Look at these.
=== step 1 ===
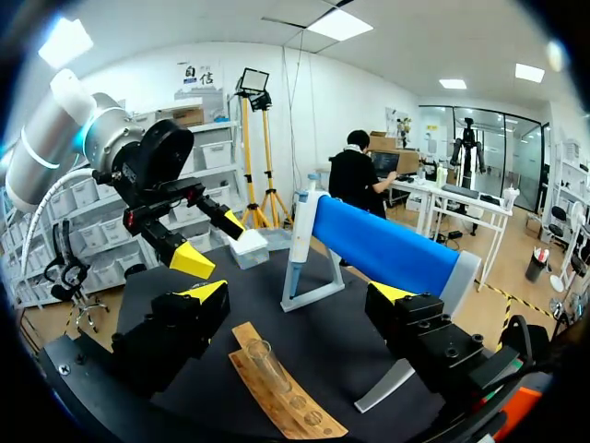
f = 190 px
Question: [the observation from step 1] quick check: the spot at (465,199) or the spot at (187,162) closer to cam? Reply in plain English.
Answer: Between the spot at (465,199) and the spot at (187,162), the one that comes first in depth is the spot at (465,199).

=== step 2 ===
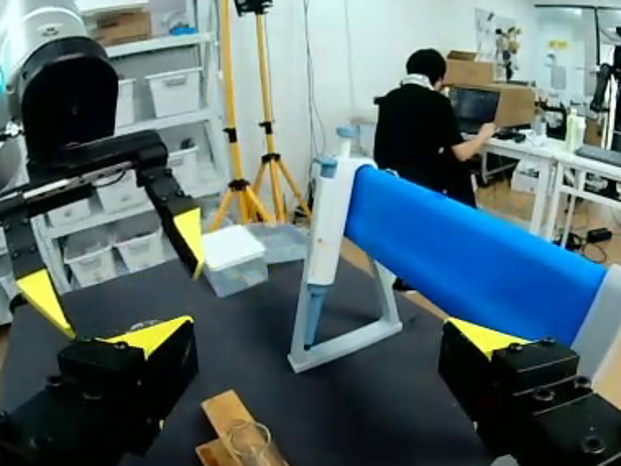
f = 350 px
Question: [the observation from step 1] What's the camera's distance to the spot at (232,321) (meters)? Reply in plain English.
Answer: The spot at (232,321) lies at roughly 0.38 metres from the camera.

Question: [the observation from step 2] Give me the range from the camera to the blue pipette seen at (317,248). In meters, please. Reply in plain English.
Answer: The photo places the blue pipette seen at (317,248) at a depth of 0.30 metres.

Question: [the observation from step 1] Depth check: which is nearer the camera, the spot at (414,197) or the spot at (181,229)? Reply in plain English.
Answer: Depth-wise, of the spot at (414,197) and the spot at (181,229), the nearer is the spot at (181,229).

